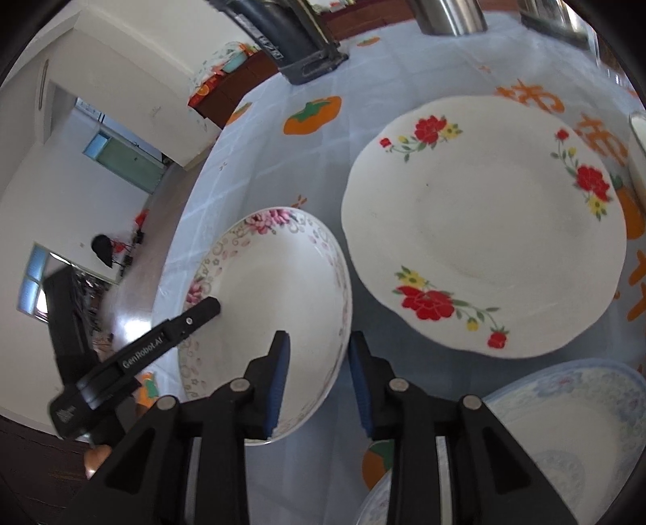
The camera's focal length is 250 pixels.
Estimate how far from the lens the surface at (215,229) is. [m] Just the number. 0.291
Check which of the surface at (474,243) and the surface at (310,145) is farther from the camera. surface at (310,145)
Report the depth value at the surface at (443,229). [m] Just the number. 0.135
